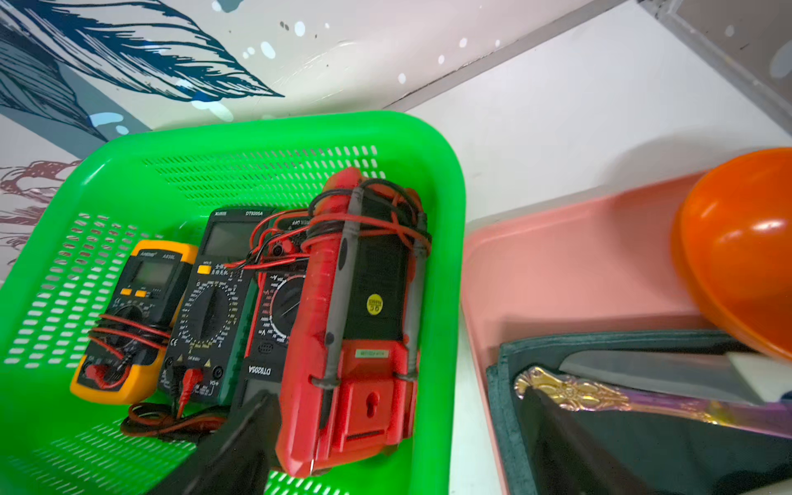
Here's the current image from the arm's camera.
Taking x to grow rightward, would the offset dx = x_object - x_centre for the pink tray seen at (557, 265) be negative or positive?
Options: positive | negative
positive
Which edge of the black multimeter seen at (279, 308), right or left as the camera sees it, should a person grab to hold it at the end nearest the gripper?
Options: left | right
right
